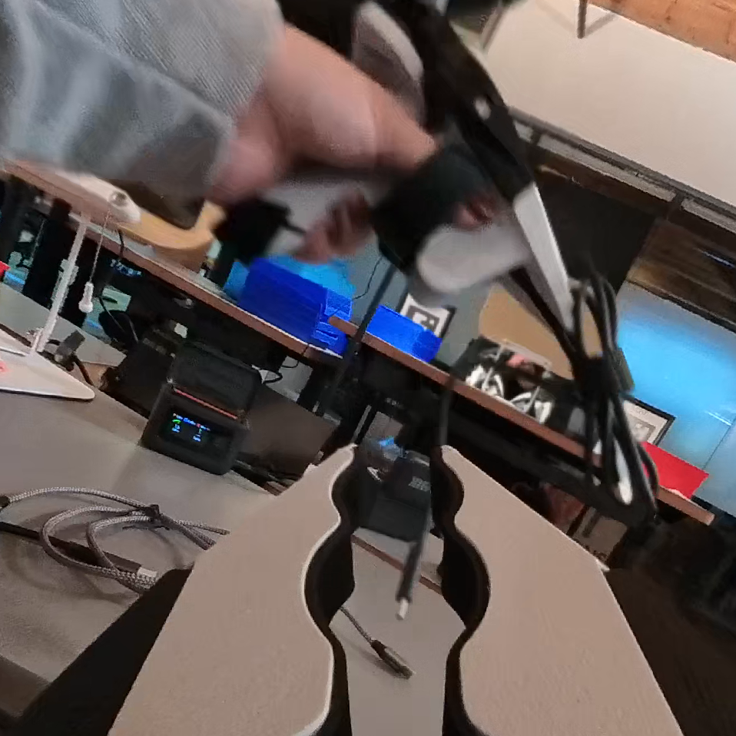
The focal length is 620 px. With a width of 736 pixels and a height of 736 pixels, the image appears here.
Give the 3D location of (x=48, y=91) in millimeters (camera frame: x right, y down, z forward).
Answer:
(-95, -78, 216)

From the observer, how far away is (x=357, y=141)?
26.0cm

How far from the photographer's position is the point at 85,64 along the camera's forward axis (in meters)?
0.22

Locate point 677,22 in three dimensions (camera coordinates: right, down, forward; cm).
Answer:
(169.2, -177.8, 377.9)

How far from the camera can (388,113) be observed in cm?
26.4

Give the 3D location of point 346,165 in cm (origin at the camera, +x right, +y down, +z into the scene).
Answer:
(-0.7, -7.4, 26.9)

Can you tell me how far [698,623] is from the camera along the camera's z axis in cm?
349.5

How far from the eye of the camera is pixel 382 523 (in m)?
0.59

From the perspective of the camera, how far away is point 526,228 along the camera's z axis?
0.28m

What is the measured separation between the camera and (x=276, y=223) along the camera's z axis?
0.937ft

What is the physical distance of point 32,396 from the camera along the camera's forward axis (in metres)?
0.51

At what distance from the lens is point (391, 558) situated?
1.748 ft
